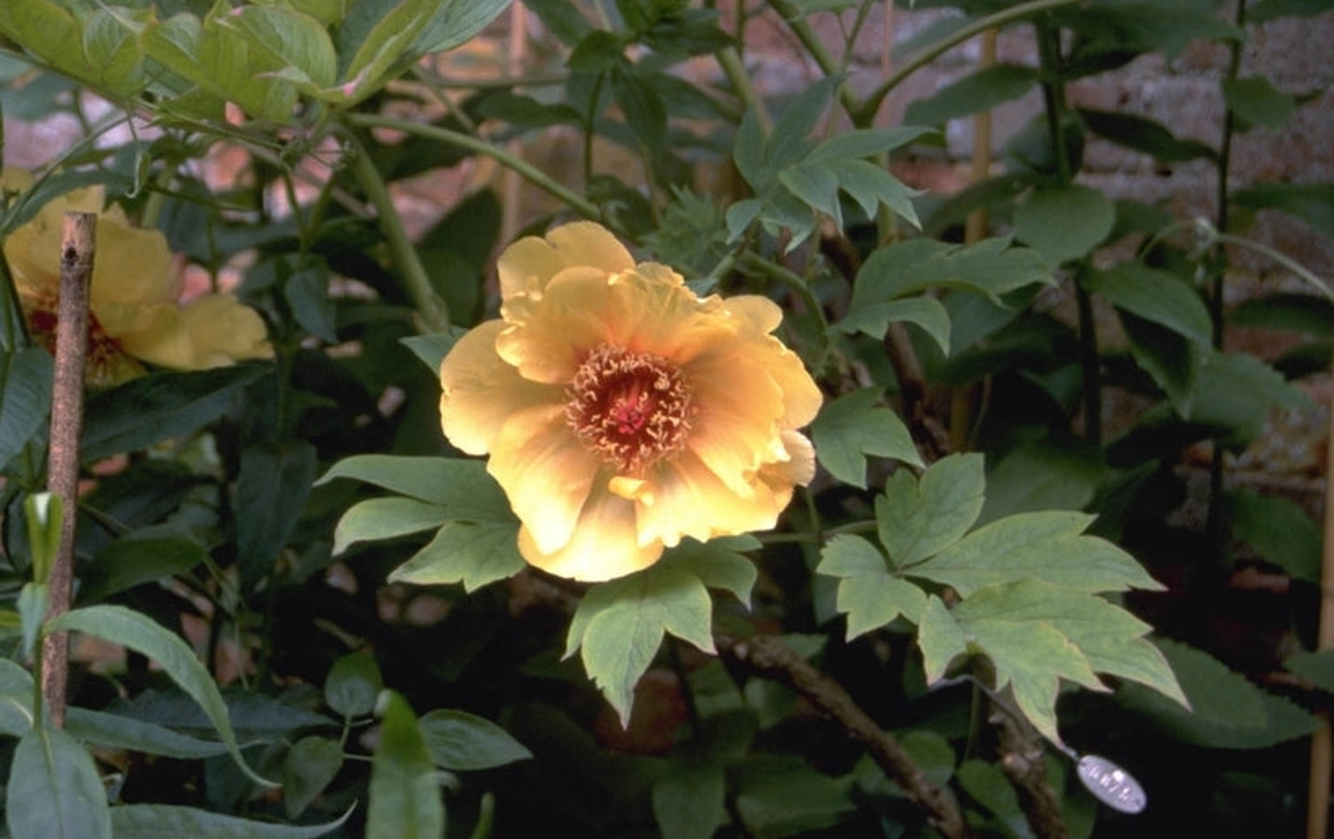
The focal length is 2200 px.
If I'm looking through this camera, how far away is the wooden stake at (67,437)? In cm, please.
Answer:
82.8 cm
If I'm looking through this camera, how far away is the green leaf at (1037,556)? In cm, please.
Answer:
83.5 cm
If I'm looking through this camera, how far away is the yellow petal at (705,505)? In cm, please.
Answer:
83.3 cm
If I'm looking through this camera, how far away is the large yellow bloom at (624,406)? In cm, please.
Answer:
85.3 cm
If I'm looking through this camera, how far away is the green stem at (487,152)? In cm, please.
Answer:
95.7 cm
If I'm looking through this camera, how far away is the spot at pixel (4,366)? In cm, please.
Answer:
88.8 cm
